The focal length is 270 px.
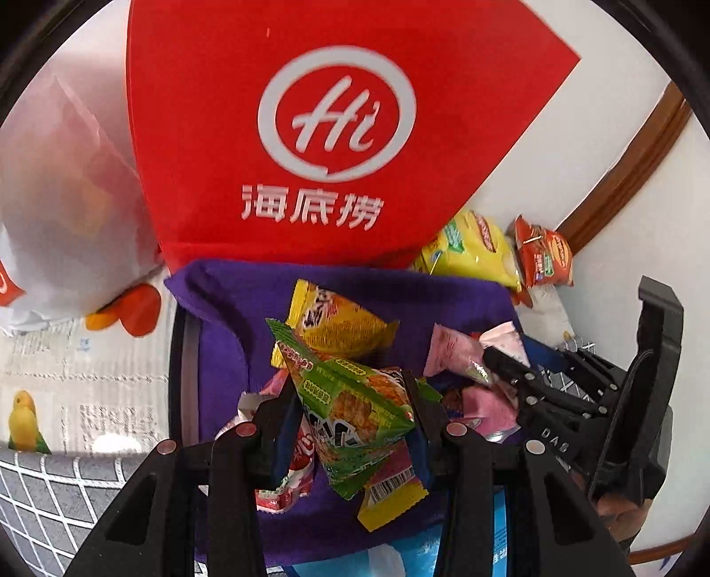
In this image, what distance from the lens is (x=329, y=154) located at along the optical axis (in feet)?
0.45

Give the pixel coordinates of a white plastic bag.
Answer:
(58,213)

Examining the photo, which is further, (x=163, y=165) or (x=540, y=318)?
(x=540, y=318)

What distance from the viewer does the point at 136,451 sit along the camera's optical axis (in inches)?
5.15

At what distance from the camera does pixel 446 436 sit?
72 mm

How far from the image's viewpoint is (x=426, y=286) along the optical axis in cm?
25.5

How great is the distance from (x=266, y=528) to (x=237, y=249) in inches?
7.87

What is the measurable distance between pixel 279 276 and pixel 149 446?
166mm

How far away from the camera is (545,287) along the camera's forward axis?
412 millimetres

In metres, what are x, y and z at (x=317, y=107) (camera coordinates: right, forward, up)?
(-0.016, 0.109, 0.101)

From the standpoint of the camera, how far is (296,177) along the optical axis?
14.7cm

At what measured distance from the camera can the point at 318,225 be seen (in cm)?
18.6

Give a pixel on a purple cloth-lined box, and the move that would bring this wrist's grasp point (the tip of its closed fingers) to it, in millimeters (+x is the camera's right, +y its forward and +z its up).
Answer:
(249,320), offset (-79, 75, 26)

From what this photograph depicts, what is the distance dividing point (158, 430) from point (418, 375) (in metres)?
0.22

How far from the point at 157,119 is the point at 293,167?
0.09 meters

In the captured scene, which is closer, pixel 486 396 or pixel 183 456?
pixel 183 456

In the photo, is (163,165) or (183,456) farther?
(163,165)

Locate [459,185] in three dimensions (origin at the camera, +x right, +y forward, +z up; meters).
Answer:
(0.077, 0.168, 0.087)

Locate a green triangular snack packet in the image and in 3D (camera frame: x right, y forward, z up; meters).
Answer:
(351, 400), at (0.000, 0.088, -0.031)

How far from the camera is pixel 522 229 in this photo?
38.9cm

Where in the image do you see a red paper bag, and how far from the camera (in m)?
[337,133], 0.125 m
